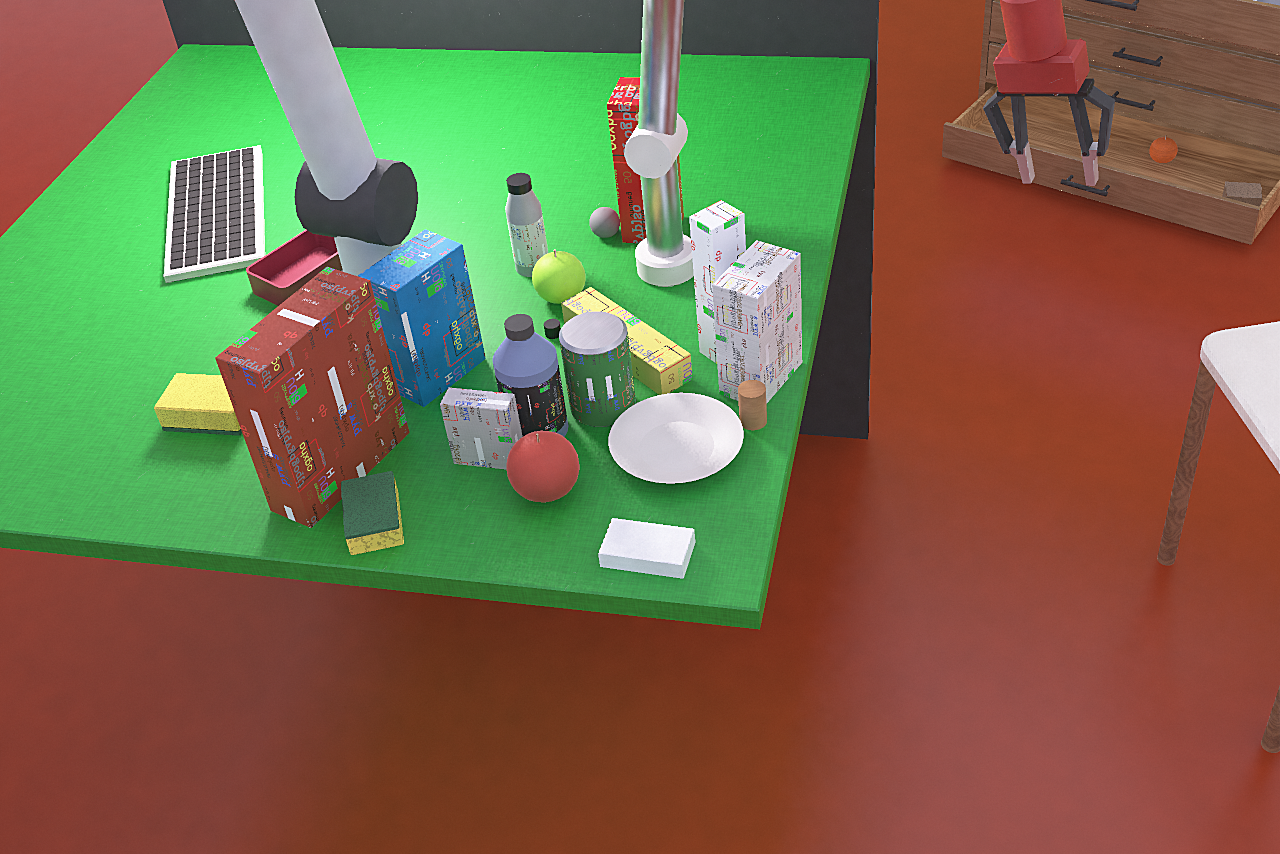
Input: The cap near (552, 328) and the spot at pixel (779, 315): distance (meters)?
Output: Around 0.30 metres
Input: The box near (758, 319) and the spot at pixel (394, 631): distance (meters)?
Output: Around 1.16 metres
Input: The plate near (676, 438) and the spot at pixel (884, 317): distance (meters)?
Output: Around 1.48 metres
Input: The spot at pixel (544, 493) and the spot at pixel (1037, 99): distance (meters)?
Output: Around 2.37 metres
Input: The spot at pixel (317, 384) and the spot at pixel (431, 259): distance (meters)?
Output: Around 0.21 metres
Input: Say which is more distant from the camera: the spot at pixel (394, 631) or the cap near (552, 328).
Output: The spot at pixel (394, 631)
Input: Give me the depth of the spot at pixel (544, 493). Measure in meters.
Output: Around 1.46 metres
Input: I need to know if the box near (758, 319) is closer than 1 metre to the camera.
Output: No
